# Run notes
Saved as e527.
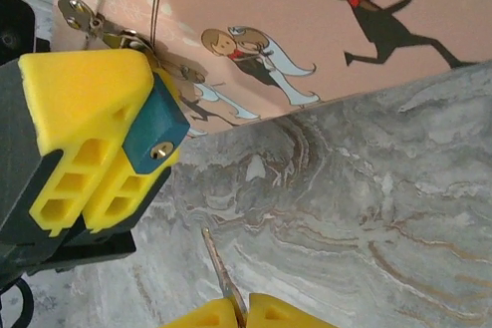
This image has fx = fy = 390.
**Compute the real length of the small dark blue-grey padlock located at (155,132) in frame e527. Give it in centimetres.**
Somewhere around 2.7 cm.

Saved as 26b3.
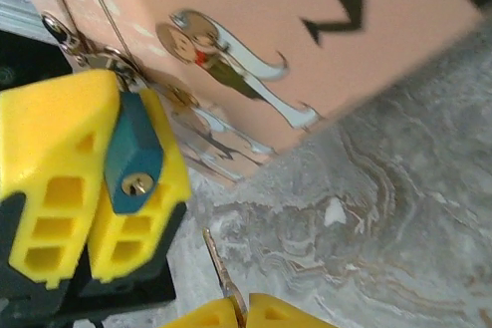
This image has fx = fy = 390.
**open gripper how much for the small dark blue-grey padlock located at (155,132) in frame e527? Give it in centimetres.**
1.6 cm wide.

